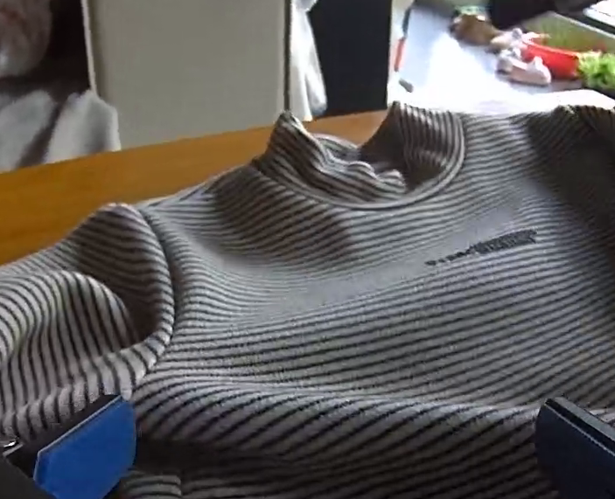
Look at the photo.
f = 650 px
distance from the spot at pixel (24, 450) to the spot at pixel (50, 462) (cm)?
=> 0.5cm
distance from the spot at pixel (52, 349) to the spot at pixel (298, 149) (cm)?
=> 10.8cm
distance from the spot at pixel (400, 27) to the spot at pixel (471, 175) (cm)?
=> 157.1cm
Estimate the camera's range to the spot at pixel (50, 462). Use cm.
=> 10.1cm
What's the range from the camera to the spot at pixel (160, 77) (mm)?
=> 720mm
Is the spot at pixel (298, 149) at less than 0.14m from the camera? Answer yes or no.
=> no
